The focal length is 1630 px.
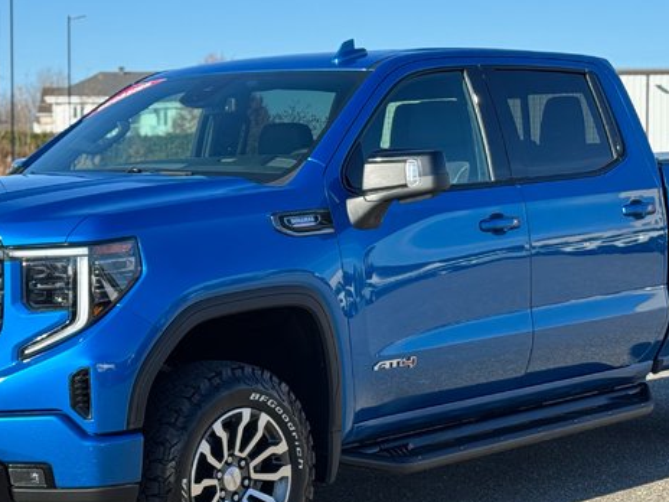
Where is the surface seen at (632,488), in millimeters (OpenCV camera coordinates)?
(1359, 1083, 7498)

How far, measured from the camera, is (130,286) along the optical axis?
542 centimetres

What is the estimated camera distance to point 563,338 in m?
7.17

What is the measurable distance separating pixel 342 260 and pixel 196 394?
83cm

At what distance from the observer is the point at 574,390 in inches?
295

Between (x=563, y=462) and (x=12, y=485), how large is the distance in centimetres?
352

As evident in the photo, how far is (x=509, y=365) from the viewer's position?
693 cm

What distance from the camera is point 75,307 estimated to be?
5348mm

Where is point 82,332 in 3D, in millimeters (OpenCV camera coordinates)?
(-824, 267, 5329)

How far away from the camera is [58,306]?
5.37 m

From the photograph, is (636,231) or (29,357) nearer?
(29,357)

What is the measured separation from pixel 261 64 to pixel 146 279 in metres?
2.01

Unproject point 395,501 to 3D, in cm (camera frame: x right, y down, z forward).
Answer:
(27, 111, 724)

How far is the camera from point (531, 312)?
6982 millimetres

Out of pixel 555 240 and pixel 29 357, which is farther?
pixel 555 240

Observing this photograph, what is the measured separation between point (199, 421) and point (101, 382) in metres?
0.44

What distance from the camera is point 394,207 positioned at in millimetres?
6351

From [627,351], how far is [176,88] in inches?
94.7

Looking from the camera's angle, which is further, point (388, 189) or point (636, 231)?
point (636, 231)

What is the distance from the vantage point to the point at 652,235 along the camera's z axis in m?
7.64

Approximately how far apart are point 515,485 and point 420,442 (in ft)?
3.91
